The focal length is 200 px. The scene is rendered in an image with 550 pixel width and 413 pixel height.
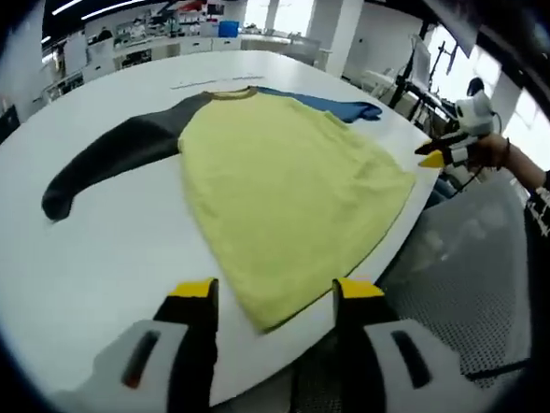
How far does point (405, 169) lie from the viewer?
0.335 metres

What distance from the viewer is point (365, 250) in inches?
7.99

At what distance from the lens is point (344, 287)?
98mm

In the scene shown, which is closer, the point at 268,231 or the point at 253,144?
the point at 268,231

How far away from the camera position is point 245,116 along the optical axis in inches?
13.07

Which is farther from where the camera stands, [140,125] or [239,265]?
[140,125]

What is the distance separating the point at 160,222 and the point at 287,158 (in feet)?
0.615

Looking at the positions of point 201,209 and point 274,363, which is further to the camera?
point 201,209

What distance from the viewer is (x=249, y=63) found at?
0.666 meters

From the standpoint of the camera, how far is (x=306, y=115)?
375mm

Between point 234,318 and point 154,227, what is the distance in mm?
119

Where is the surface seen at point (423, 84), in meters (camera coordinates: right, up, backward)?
(0.718, 0.573, -0.602)

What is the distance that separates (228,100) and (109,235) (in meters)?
0.344

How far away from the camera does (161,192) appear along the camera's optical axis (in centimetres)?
20.1

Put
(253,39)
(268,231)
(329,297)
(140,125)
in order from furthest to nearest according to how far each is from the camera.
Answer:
(253,39), (140,125), (268,231), (329,297)

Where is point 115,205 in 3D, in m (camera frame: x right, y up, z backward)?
(-0.189, -0.001, -0.177)

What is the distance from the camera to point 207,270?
0.529ft

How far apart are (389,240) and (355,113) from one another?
0.368m

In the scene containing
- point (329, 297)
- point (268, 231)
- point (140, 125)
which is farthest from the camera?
point (140, 125)

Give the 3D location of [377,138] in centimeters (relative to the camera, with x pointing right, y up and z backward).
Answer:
(23.9, 15.5, -39.4)

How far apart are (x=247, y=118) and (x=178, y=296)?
31.9 cm

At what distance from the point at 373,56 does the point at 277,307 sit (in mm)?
5583

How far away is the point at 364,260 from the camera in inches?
7.66
